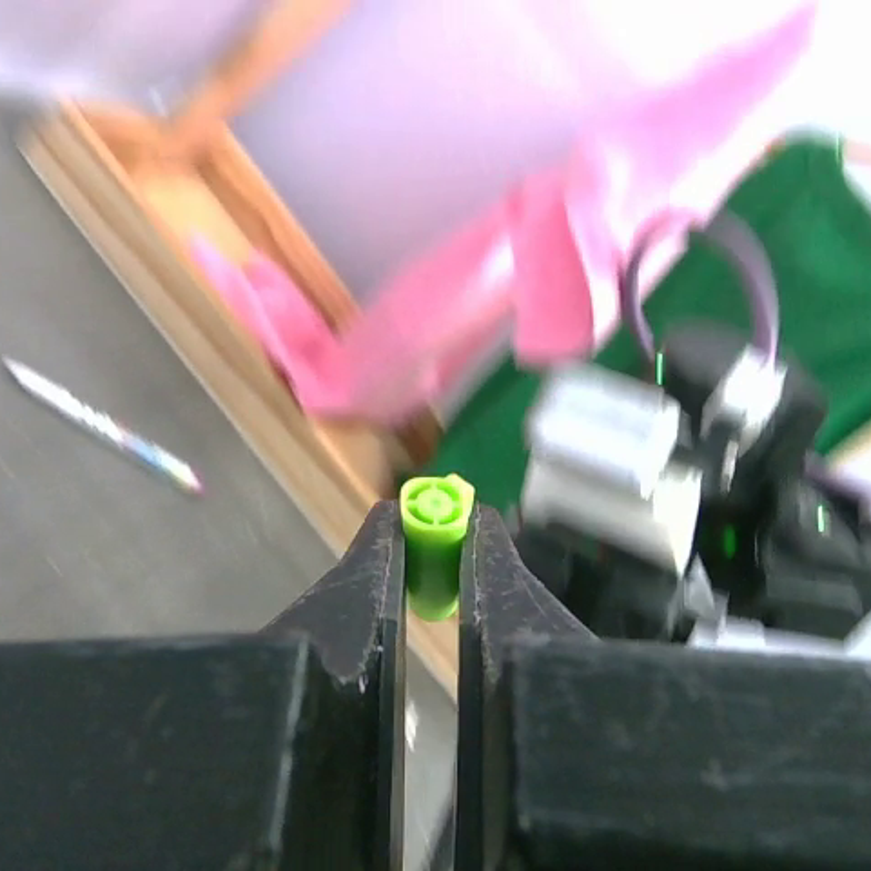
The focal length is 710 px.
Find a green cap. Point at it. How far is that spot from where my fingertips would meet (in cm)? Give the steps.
Where the fingertips would meet: at (427, 520), depth: about 14.9 cm
Green cap: at (434, 541), depth: about 11.9 cm
Ahead = object depth - fingertip depth = 11.9 - 14.9 = -3.0 cm
Right of the fingertips: about 0.2 cm
Down from the fingertips: about 0.0 cm
Straight-line distance = sqrt(ahead^2 + right^2 + down^2) = sqrt((-3.0)^2 + 0.2^2 + 0.0^2) = 3.0 cm
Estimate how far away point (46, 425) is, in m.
0.395
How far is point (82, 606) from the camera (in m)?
0.352
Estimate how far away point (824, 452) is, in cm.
45.1
